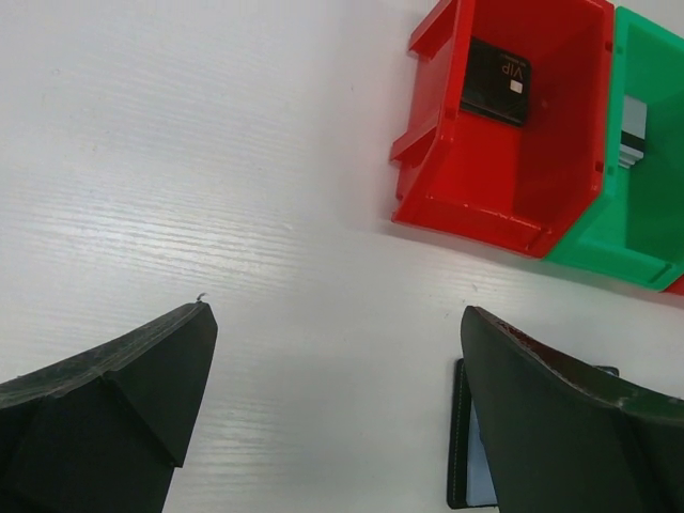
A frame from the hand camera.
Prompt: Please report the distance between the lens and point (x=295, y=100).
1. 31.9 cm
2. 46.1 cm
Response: 1.

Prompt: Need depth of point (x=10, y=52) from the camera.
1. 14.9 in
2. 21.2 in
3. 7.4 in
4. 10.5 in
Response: 4.

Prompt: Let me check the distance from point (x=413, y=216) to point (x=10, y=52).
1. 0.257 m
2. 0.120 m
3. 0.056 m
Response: 1.

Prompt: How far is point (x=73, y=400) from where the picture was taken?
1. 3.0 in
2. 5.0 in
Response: 1.

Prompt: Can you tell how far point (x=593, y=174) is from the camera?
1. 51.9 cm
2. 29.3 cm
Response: 2.

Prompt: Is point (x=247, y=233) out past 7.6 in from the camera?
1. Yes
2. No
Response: 1.

